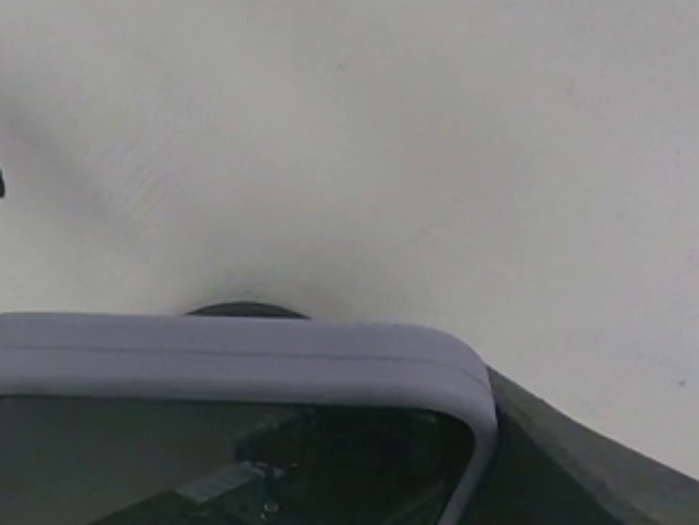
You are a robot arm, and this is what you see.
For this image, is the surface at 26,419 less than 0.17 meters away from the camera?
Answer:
yes
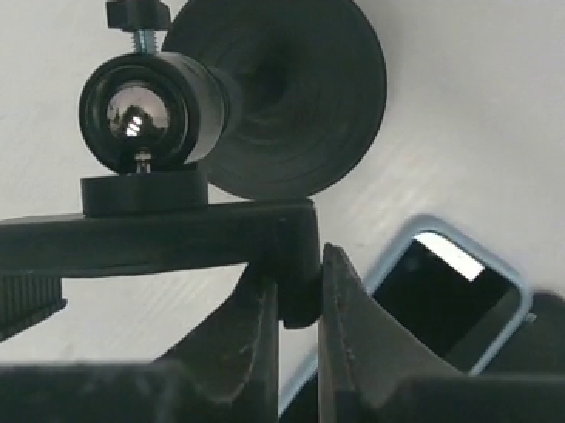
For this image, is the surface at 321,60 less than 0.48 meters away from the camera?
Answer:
yes
